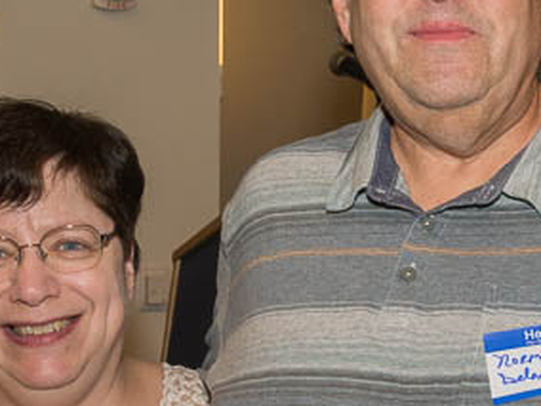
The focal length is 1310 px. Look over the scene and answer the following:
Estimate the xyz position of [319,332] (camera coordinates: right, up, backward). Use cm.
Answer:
(6, -15, -155)

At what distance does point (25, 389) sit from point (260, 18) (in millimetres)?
3217

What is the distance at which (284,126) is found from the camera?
4927 mm

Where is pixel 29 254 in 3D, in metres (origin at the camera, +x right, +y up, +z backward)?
(-0.33, -0.07, -1.79)

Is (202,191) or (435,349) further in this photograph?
(202,191)

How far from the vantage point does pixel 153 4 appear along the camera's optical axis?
160 inches

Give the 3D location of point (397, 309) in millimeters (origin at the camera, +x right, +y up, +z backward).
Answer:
(144, -121, -1494)

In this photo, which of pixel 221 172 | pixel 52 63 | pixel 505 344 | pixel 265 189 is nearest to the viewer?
pixel 505 344

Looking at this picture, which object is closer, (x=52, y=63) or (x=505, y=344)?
(x=505, y=344)

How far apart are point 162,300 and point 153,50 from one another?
2.55 feet

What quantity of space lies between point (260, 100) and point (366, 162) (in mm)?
3293

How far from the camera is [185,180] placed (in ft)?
13.4

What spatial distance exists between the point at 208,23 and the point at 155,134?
1.31 feet

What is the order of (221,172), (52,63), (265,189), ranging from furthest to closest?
(221,172) → (52,63) → (265,189)

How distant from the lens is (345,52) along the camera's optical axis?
1908 mm

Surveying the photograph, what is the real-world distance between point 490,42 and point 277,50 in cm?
341

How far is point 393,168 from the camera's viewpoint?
5.32 feet

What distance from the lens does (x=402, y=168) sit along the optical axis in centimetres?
162

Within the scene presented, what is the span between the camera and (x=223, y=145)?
190 inches

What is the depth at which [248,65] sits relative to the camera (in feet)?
16.0

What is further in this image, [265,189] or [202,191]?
[202,191]

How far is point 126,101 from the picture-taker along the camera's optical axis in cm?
402

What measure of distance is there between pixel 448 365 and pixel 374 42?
41 centimetres
